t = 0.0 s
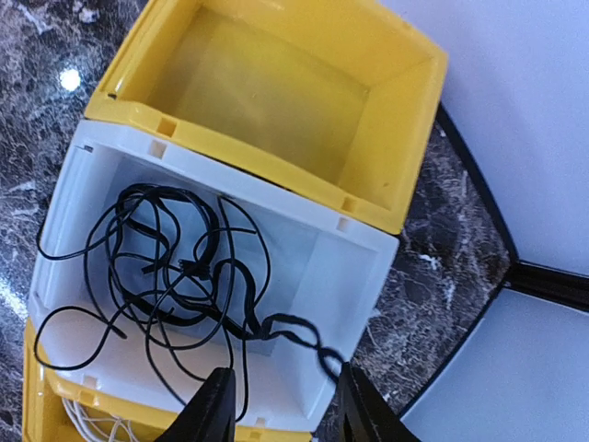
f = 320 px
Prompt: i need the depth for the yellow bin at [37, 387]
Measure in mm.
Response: It's roughly 133 millimeters from the lens.

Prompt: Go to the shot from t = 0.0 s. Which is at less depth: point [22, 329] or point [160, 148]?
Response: Point [160, 148], it seems.

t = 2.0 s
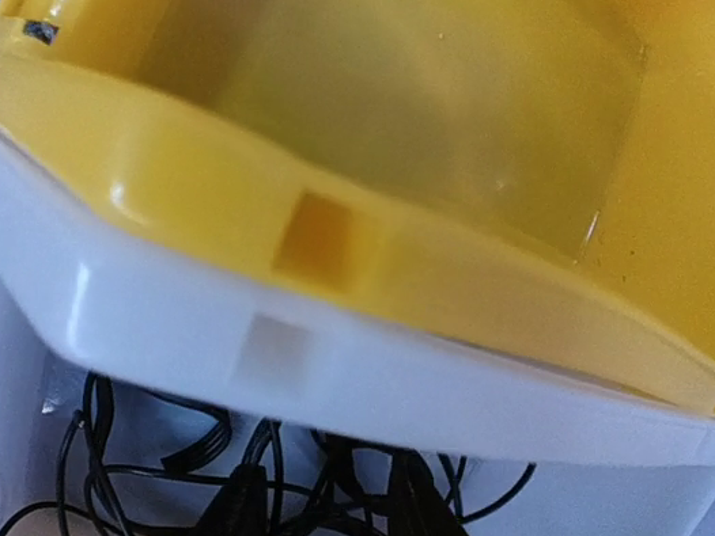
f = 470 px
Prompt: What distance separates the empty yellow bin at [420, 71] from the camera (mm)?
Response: 113 millimeters, roughly.

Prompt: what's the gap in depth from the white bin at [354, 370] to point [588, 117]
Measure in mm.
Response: By about 97 millimeters.

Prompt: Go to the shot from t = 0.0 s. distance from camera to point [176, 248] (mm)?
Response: Roughly 195 millimeters from the viewpoint.

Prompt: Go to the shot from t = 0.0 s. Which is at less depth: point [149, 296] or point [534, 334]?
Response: Point [149, 296] is nearer.

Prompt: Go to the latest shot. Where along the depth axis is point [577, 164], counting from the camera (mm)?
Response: Estimated at 138 millimeters.

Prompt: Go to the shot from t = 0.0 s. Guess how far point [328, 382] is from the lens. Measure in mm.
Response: 150 millimeters from the camera.

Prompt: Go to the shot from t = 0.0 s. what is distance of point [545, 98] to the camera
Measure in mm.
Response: I'd say 178 millimeters.

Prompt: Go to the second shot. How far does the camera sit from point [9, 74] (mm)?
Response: Roughly 44 millimeters.

